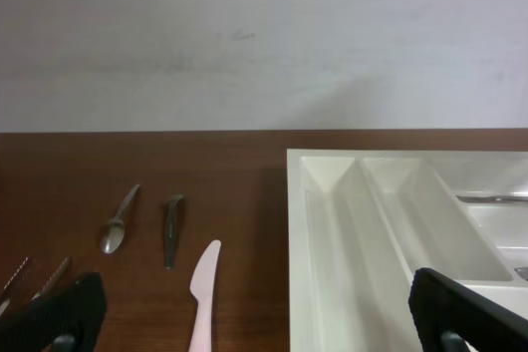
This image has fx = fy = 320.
Q: To move the shiny metal spoon @ (114, 235) farther from the frame's centre, would a left or right pan of the camera help?
A: right
Q: Which way would you flick the pink knife @ (202, 283), left or right from the camera's view, to widen its gap to the shiny metal spoon @ (114, 235)?
A: right
